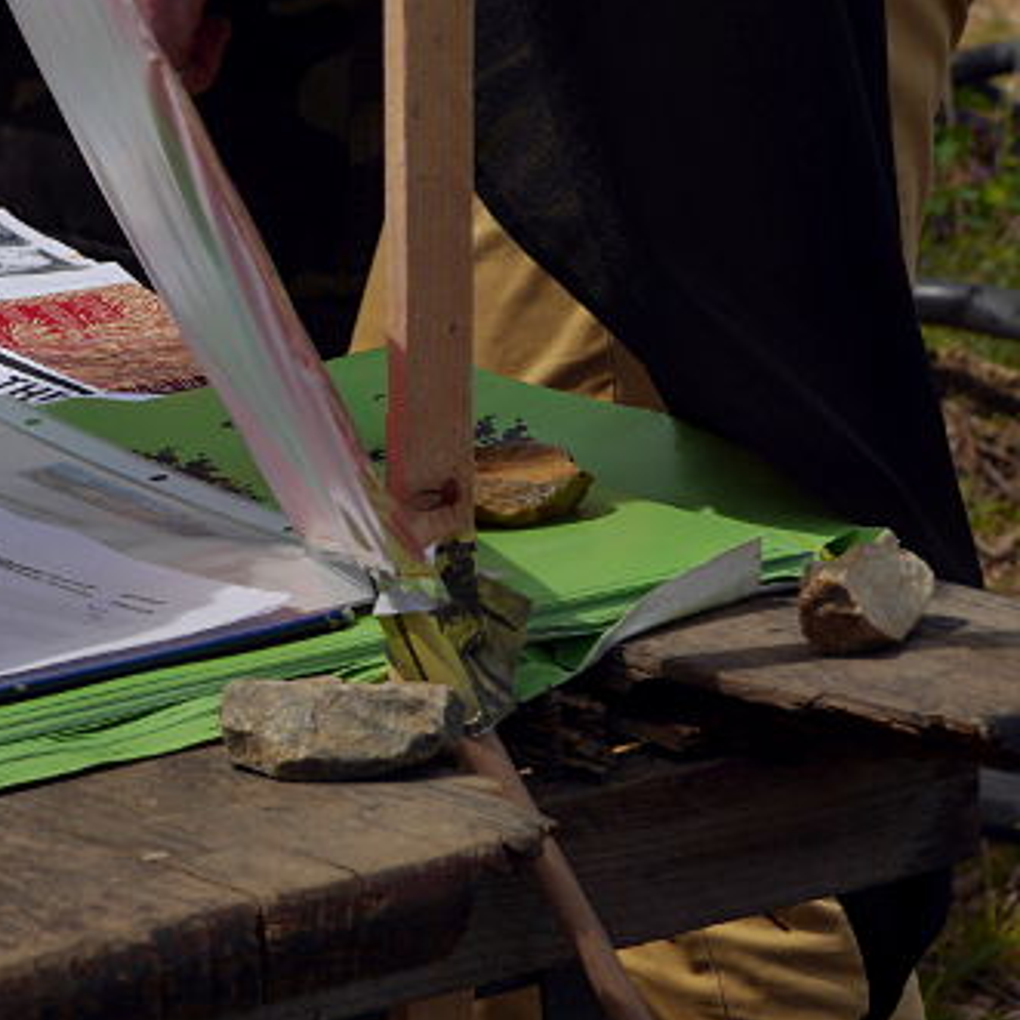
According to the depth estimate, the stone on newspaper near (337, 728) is 1.6 m from the camera.
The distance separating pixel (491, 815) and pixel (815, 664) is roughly 0.2 m.
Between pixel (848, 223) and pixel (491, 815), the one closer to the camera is pixel (491, 815).
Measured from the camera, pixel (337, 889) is 1.5 m away.
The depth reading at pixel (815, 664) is 1.7 m.
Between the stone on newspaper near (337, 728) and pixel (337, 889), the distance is 0.1 m.
